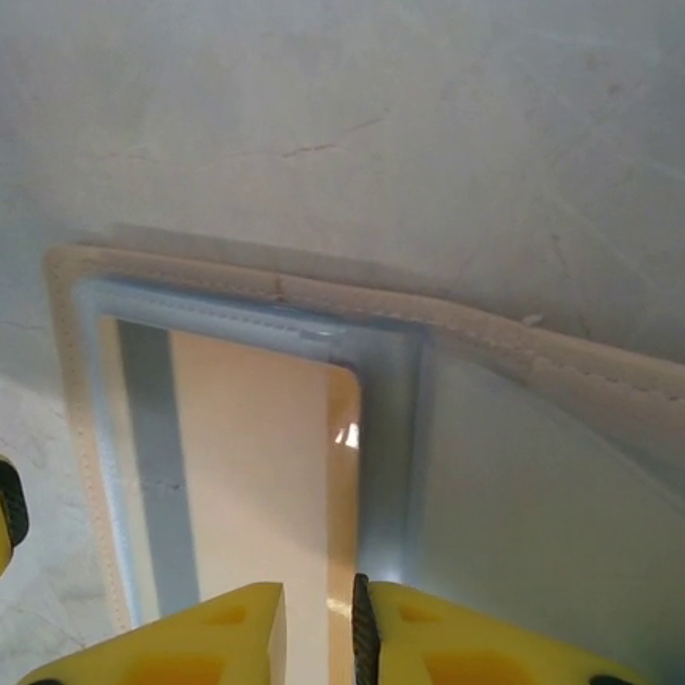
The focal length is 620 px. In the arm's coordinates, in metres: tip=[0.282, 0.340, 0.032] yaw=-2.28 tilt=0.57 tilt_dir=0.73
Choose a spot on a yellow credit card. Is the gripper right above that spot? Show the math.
Yellow credit card: pixel (259, 474)
Going straight down, the gripper lands at: (364, 564)
Offset right in the picture ≈ -0.020 m
Offset up in the picture ≈ 0.013 m
Picture right, in the arm's axes = (cos(yaw), sin(yaw)) = (cos(-2.28), sin(-2.28)) = (-0.651, -0.759)
Picture up, in the arm's axes = (-sin(yaw), cos(yaw)) = (0.759, -0.651)
Move = offset right × picture right + offset up × picture up = -0.020 × (-0.651, -0.759) + 0.013 × (0.759, -0.651) = (0.023, 0.007) m
New position = tip + move = (0.282, 0.340) + (0.023, 0.007) = (0.305, 0.347) m
Distance to move = √(0.023² + 0.007²) = 0.024 m
Lined up (within 0.02 m)? 0.024 ≥ 0.02, so no
